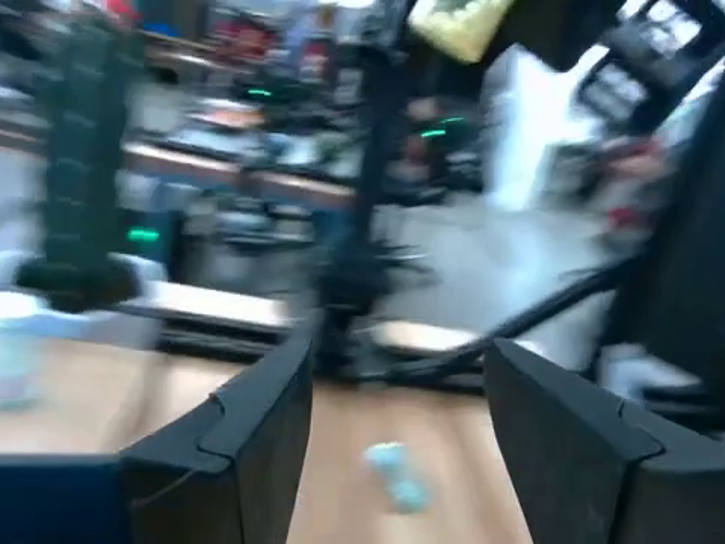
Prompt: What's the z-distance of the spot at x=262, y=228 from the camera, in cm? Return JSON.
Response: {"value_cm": 282.4}

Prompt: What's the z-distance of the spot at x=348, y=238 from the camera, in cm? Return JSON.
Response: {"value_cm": 58.1}

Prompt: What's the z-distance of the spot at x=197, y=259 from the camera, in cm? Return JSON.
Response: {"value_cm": 253.6}

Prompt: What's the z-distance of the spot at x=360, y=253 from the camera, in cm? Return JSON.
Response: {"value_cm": 58.2}

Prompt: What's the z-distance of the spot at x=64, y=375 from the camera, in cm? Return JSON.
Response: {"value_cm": 30.1}

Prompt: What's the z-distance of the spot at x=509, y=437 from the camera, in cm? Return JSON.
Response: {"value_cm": 9.2}

